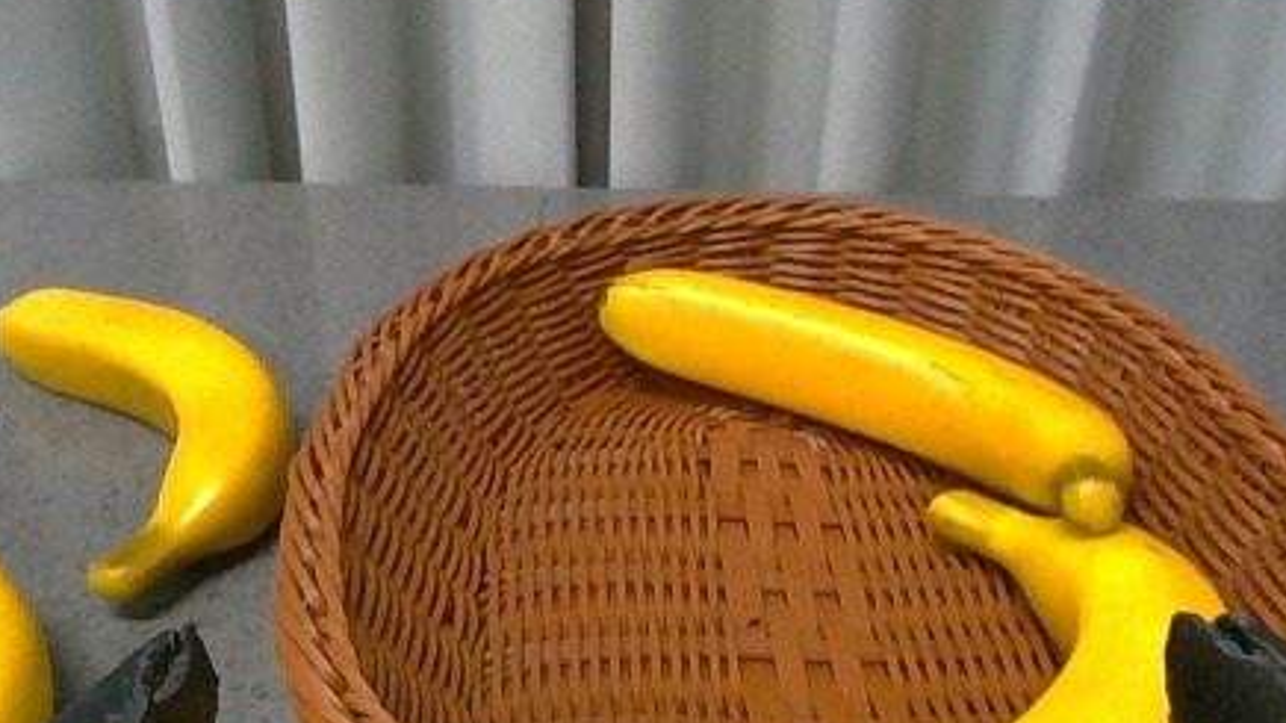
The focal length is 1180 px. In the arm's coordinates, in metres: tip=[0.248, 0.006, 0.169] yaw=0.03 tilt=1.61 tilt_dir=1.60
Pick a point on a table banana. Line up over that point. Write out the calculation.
Table banana: at (868, 373)
Going straight down, the gripper lands: below the image
Offset right in the image: about 0.090 m
Offset up in the image: about 0.264 m
Image right, in the arm's axes = (cos(yaw), sin(yaw)) = (cos(0.03), sin(0.03)) = (1.000, 0.030)
Image up, in the arm's axes = (-sin(yaw), cos(yaw)) = (-0.030, 1.000)
Move = offset right * image right + offset up * image up = 0.090 * (1.000, 0.030) + 0.264 * (-0.030, 1.000) = (0.082, 0.267) m
Target = tip + move = (0.248, 0.006) + (0.082, 0.267) = (0.330, 0.273) m
Length of the move = sqrt(0.082^2 + 0.267^2) = 0.279 m
Lined up to begin with (within 0.02 m)? 0.279 >= 0.02, so no
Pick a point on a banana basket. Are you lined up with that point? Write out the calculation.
Banana basket: at (632, 632)
Going straight down, the gripper lands: below the image
Offset right in the image: about 0.008 m
Offset up in the image: about 0.178 m
Image right, in the arm's axes = (cos(yaw), sin(yaw)) = (cos(0.03), sin(0.03)) = (1.000, 0.030)
Image up, in the arm's axes = (-sin(yaw), cos(yaw)) = (-0.030, 1.000)
Move = offset right * image right + offset up * image up = 0.008 * (1.000, 0.030) + 0.178 * (-0.030, 1.000) = (0.003, 0.178) m
Target = tip + move = (0.248, 0.006) + (0.003, 0.178) = (0.251, 0.184) m
Length of the move = sqrt(0.003^2 + 0.178^2) = 0.178 m
Lined up (within 0.02 m)? 0.178 >= 0.02, so no
